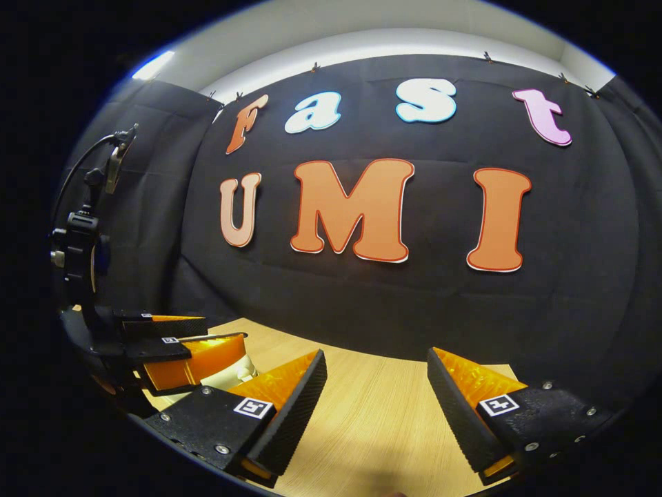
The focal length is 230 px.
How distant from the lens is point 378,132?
53.7cm

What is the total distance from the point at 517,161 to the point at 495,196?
142 millimetres

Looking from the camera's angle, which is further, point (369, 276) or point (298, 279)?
point (298, 279)

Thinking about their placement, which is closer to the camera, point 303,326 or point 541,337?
point 541,337

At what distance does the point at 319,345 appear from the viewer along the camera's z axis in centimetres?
70.7

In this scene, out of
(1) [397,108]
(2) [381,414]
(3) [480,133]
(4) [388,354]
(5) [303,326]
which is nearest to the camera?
(2) [381,414]

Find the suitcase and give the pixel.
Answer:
[236,369]

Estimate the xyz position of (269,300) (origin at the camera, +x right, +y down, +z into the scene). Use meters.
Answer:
(-0.236, 0.214, 0.784)

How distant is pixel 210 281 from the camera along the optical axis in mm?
931

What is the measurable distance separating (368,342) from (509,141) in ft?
2.621

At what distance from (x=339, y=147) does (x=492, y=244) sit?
523mm

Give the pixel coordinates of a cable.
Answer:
(80, 161)

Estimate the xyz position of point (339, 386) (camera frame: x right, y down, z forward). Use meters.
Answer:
(0.003, 0.410, 0.482)

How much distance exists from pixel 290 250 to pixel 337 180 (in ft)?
0.931

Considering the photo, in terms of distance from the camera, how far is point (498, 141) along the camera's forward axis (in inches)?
15.39

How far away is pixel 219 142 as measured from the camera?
0.833 metres

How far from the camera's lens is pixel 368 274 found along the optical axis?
0.599m

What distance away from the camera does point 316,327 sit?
0.717m

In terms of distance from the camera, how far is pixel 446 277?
1.661 ft
